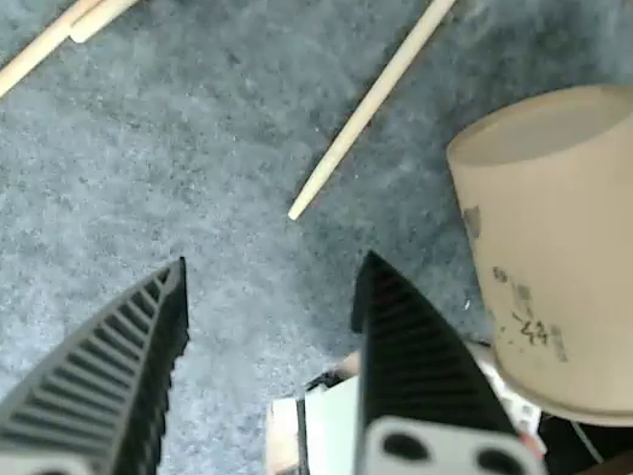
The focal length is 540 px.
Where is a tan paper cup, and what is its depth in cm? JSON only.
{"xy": [543, 169], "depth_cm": 14.3}
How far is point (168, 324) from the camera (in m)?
0.114
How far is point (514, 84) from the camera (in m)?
0.181
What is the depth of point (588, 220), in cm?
14.1
